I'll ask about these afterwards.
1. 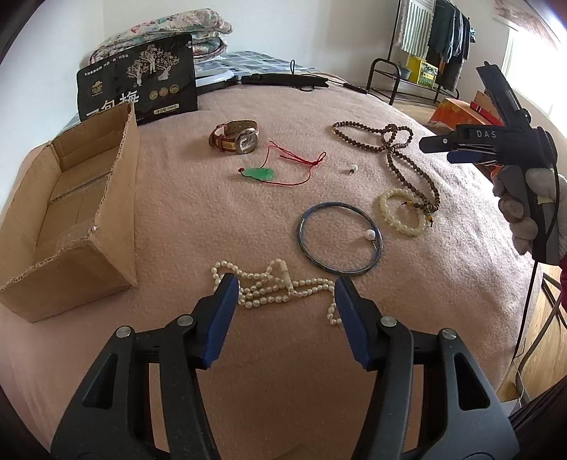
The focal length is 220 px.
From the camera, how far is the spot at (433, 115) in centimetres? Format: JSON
{"result_cm": 124.0}

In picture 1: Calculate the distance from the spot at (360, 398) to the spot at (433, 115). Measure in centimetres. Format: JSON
{"result_cm": 184.9}

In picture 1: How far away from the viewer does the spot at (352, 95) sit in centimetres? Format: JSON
{"result_cm": 43.9}

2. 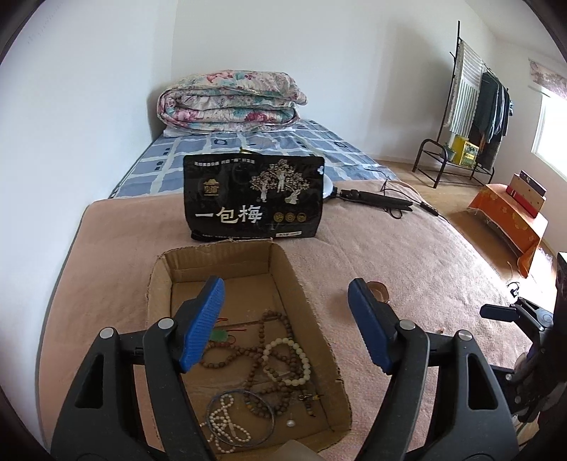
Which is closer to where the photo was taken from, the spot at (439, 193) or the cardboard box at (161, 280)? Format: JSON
{"result": "cardboard box at (161, 280)"}

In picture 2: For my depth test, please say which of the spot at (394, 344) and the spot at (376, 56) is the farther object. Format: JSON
{"result": "spot at (376, 56)"}

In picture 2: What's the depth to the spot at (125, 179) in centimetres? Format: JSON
{"result_cm": 56.2}

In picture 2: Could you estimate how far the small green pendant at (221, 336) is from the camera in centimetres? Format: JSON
{"result_cm": 23.7}

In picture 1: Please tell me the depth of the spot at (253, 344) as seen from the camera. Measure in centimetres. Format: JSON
{"result_cm": 11.5}

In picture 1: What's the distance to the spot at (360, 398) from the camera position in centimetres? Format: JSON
{"result_cm": 9.4}

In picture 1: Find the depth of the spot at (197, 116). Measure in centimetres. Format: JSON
{"result_cm": 31.1}

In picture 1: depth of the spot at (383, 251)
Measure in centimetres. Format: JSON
{"result_cm": 16.5}

